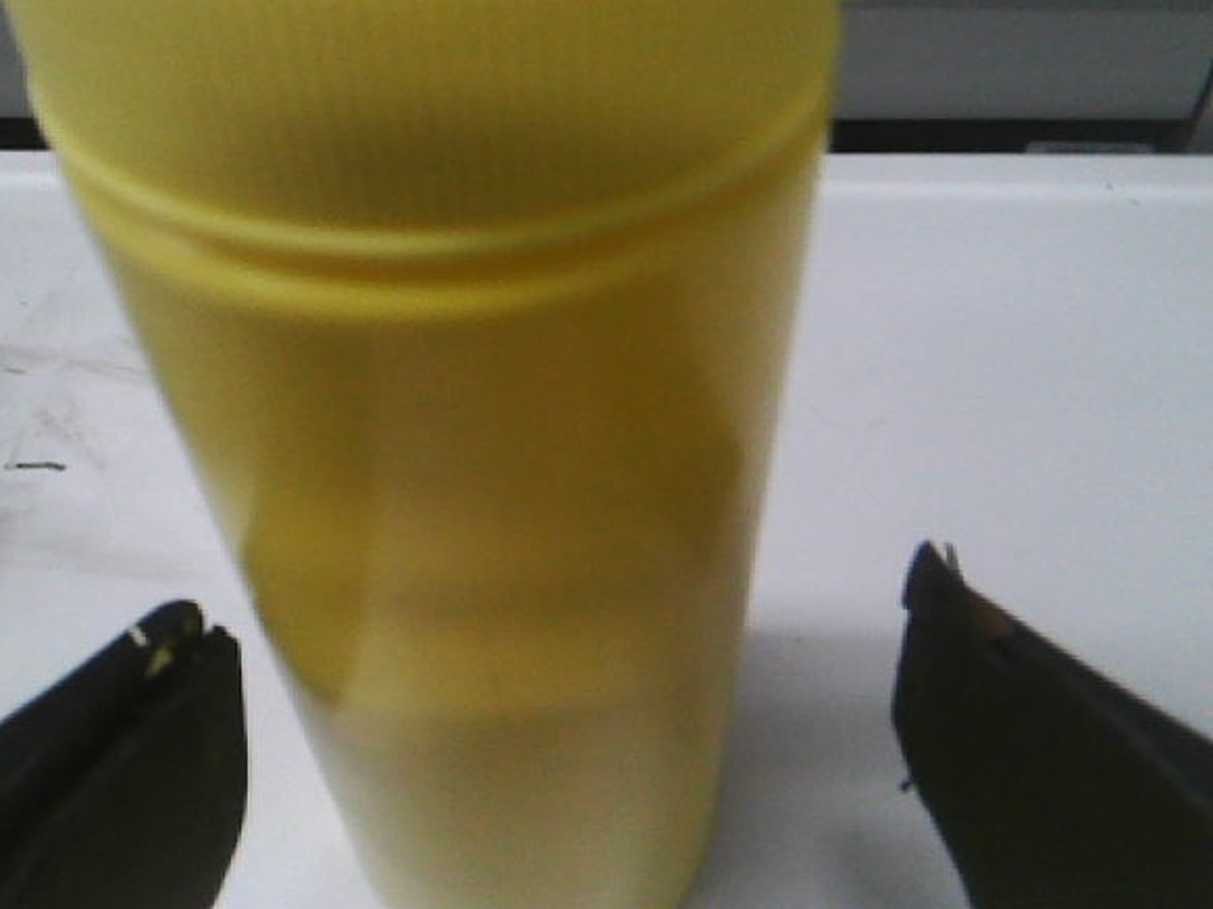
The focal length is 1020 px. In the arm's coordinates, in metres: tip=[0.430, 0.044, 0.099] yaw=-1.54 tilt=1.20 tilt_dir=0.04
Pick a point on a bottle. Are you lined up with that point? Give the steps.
Bottle: pixel (483, 433)
Going straight down, the gripper lands at: (578, 802)
Error right in the picture ~ -0.005 m
Error up in the picture ~ -0.010 m, after correcting for the viewing angle (in raw pixels, the point is above the landing spot)
Picture right, in the arm's axes = (cos(yaw), sin(yaw)) = (cos(-1.54), sin(-1.54)) = (0.031, -1.000)
Picture up, in the arm's axes = (-sin(yaw), cos(yaw)) = (1.000, 0.031)
Move = error right * picture right + error up * picture up = -0.005 * (0.031, -1.000) + (-0.010) * (1.000, 0.031) = (-0.010, 0.005) m
Goal = tip + move = (0.430, 0.044) + (-0.010, 0.005) = (0.420, 0.049) m
Length of the move = sqrt((-0.010)**2 + 0.005**2) = 0.011 m
Lined up (within 0.02 m)? 0.011 < 0.02, so yes
